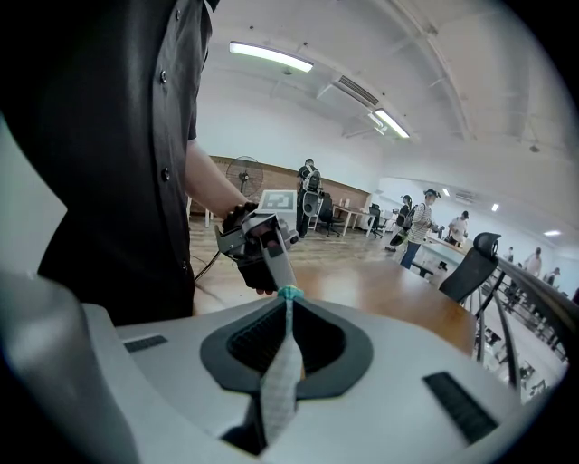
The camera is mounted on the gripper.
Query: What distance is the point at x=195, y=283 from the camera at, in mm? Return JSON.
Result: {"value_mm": 312}
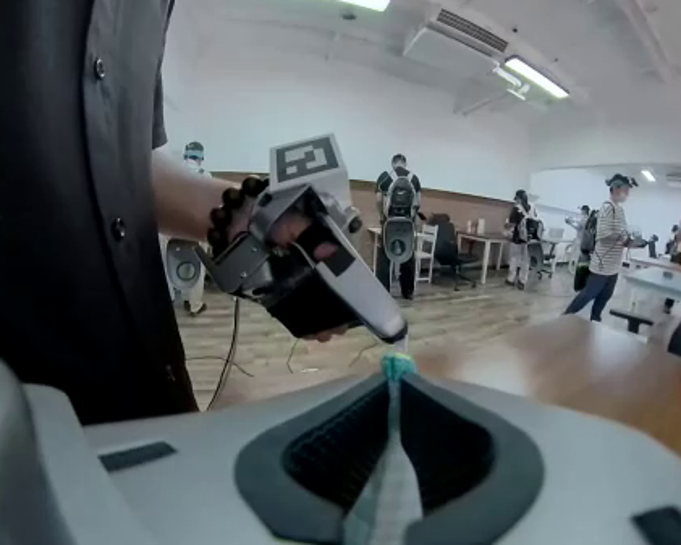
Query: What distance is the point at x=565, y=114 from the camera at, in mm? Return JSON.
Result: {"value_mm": 2496}
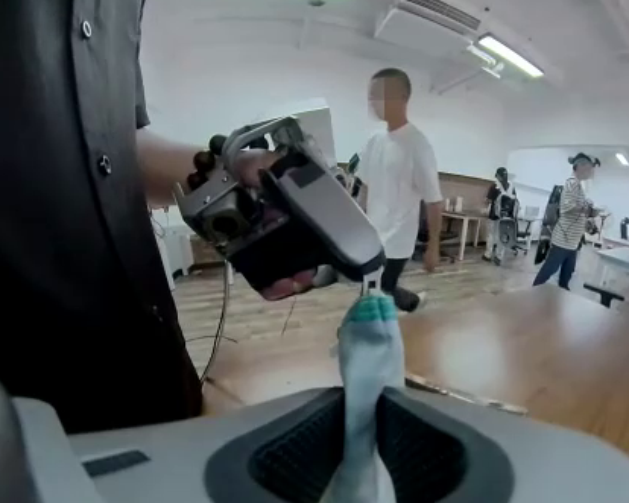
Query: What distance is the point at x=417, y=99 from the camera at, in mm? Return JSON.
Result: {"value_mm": 3025}
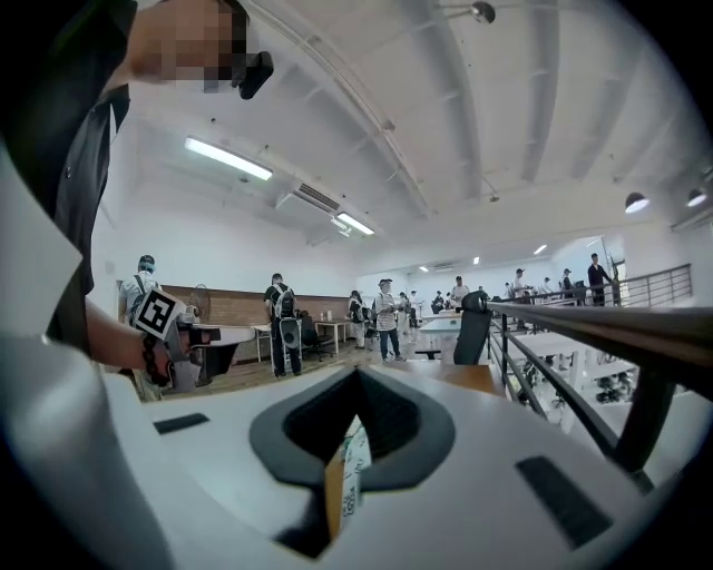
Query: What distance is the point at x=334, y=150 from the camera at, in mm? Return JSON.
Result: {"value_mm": 2217}
